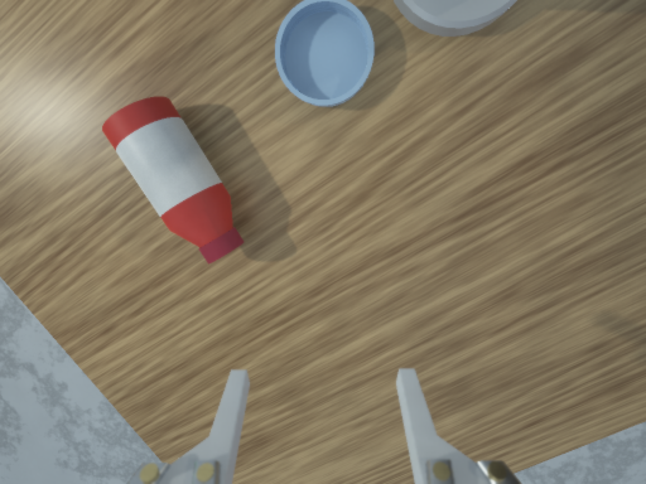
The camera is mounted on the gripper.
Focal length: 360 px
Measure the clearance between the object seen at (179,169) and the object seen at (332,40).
72 millimeters
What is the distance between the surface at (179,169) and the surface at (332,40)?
132 millimeters
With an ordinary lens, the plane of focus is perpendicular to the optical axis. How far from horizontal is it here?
16°
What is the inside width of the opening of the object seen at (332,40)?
57 millimeters
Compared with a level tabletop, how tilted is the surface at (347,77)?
0°
